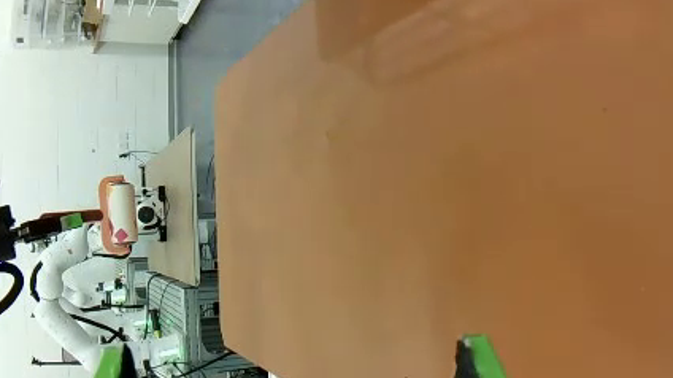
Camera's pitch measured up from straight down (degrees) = 62
